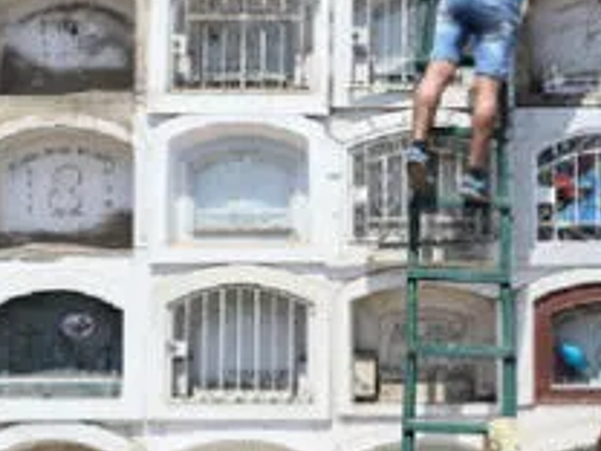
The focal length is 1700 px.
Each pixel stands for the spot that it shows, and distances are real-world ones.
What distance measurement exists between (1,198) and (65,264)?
0.72 meters

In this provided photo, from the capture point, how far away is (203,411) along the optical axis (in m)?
10.5

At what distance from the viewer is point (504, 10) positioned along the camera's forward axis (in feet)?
31.6

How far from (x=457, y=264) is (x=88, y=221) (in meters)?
2.43

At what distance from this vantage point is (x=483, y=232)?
10233 millimetres

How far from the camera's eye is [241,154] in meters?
10.9

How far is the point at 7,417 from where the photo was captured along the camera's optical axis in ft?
34.7

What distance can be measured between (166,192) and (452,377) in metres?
2.10

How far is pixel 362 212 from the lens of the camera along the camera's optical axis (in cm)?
1048

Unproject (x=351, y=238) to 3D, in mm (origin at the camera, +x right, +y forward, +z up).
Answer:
(310, 10456, -80)

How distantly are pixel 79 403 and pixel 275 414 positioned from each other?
3.93 feet

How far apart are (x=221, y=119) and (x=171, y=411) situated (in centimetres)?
182

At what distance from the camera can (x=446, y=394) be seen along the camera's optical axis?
10.3 m

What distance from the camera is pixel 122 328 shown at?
35.0 ft

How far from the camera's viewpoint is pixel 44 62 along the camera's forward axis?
11254mm

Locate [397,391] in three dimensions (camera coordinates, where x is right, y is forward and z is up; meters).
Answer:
(0.59, 10.37, -1.01)

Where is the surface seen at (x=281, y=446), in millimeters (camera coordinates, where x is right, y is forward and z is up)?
(-113, 10379, -1341)

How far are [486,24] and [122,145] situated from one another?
2.55 metres
